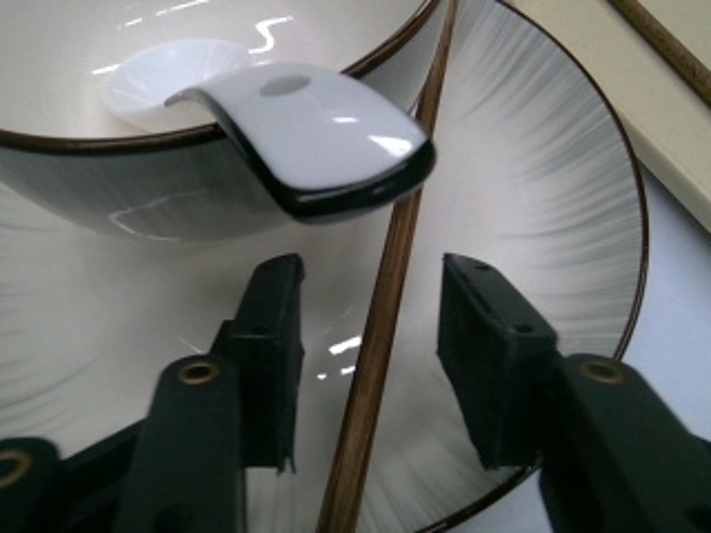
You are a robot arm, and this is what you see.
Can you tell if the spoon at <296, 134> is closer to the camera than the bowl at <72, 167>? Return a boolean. true
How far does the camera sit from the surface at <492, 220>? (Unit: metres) 0.140 m
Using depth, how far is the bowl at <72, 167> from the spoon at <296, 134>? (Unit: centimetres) 4.2 cm
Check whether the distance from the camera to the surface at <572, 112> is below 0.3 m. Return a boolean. true
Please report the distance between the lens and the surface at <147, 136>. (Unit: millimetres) 68 mm
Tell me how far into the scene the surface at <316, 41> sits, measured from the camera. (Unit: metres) 0.142 m
